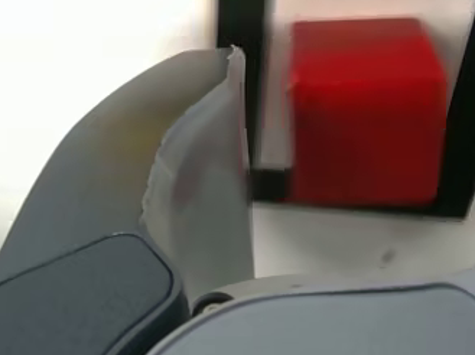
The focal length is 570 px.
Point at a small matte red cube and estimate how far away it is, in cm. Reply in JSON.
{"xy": [368, 80], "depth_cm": 14.2}
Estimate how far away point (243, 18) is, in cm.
17.8
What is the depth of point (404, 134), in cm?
14.8
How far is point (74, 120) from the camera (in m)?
0.20
